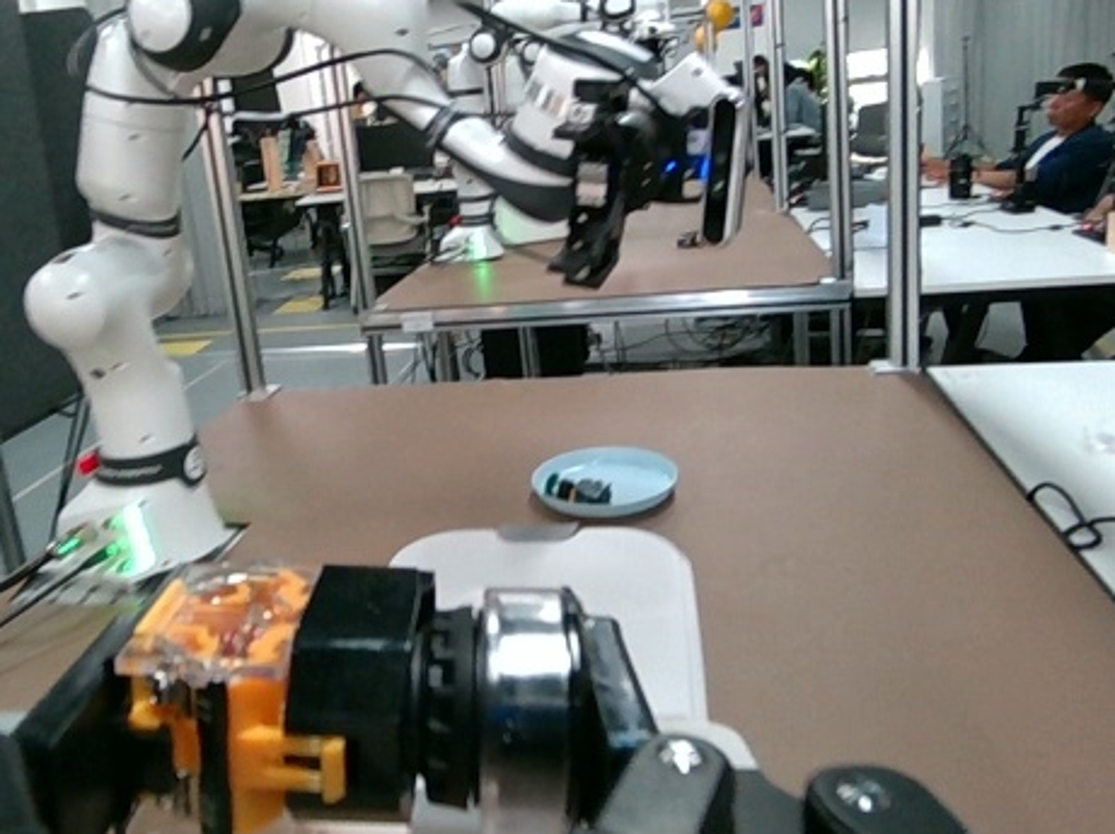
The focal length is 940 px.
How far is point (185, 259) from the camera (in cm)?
108.0
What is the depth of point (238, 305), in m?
1.744
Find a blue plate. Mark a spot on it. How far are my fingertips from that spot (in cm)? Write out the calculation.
Where the fingertips would meet: at (369, 659), depth: about 16.4 cm
Blue plate: at (644, 477), depth: about 117.9 cm
Forward = object depth - fingertip depth = 117.9 - 16.4 = 101.5 cm
Right of the fingertips: about 27.9 cm
Down from the fingertips: about 14.0 cm
Distance = sqrt(forward^2 + right^2 + down^2) = sqrt(101.5^2 + 27.9^2 + 14.0^2) = 106.2 cm
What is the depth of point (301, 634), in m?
0.135
